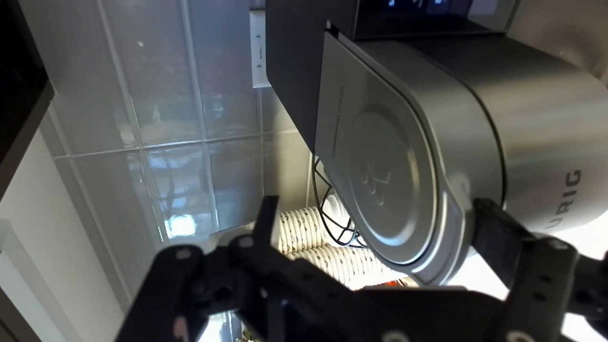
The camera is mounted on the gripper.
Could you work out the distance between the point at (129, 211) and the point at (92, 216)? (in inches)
Approximately 2.4 inches.
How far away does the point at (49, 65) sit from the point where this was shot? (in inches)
Approximately 18.5 inches.
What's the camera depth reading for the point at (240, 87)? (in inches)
Approximately 22.9 inches.
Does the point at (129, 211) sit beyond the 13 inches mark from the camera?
Yes.
